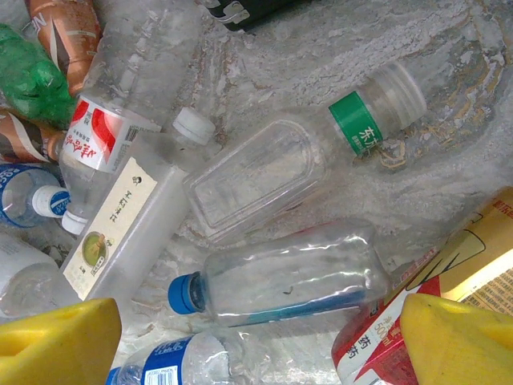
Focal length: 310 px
If you had to nudge the gold-and-red bottle near (66, 26) into the gripper's reach, which direction, right or left, in the camera frame would you nudge it?
Answer:
right
Which side should I shove the gold-and-red bottle near (66, 26) from, left or right, so it slides out of the frame across the more distant side edge?
Answer:
left
